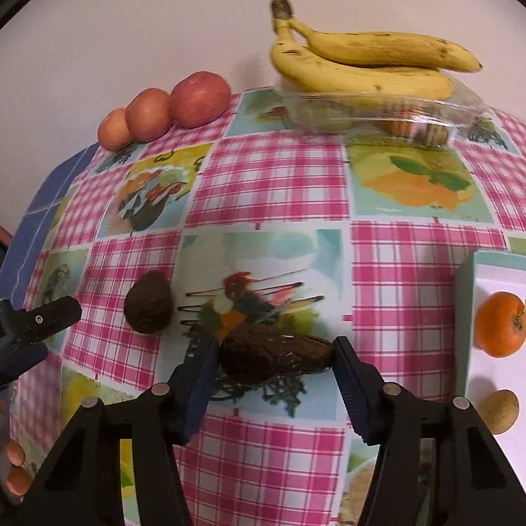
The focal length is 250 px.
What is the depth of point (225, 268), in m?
0.162
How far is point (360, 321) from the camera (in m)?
0.132
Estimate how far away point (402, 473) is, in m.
0.040
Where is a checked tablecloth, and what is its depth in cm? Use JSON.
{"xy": [274, 194], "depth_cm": 17.4}
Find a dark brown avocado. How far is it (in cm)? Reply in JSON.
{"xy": [274, 354], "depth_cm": 10.6}
